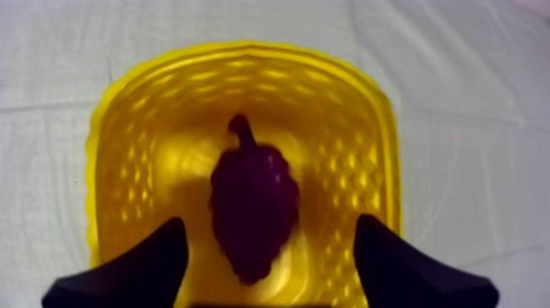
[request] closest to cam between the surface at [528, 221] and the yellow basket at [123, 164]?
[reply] It looks like the yellow basket at [123, 164] is nearer.
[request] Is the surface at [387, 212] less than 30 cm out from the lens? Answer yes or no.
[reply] yes
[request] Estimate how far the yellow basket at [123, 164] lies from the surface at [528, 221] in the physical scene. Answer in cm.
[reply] About 48.7 cm, straight-line.
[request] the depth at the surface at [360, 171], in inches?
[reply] I'd say 9.0 in.
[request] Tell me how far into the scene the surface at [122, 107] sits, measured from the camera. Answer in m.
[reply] Roughly 0.173 m from the viewpoint.
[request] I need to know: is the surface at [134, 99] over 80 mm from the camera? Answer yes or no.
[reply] yes
